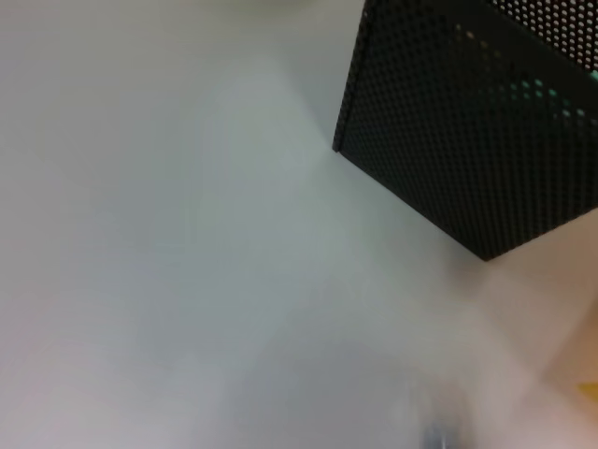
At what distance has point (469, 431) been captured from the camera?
0.614 ft

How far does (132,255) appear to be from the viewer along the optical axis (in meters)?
0.198

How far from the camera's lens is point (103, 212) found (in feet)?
0.663

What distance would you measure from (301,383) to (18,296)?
10.0 centimetres

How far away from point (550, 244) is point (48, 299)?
0.579 ft

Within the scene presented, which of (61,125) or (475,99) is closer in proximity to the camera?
(475,99)

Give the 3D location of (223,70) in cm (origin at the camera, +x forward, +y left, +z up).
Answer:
(21.8, 3.1, 6.0)

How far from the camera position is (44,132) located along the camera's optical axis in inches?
8.23

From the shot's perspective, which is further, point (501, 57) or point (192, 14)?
point (192, 14)

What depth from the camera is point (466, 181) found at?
0.528 ft

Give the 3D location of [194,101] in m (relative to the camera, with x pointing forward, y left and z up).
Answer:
(0.214, 0.042, 0.047)

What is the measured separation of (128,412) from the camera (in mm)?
185

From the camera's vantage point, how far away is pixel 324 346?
0.631ft

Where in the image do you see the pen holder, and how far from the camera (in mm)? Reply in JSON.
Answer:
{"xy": [476, 123], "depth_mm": 135}

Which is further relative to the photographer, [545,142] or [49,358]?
[49,358]

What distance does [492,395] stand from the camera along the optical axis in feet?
0.625

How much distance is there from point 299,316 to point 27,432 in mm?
94

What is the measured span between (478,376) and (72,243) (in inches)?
5.77
